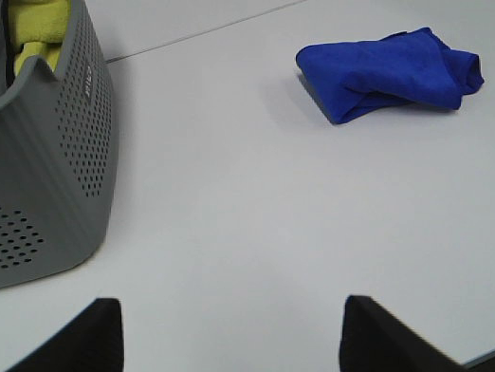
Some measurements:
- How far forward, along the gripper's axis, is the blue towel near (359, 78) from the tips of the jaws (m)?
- 0.416 m
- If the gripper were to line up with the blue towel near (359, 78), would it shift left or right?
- right
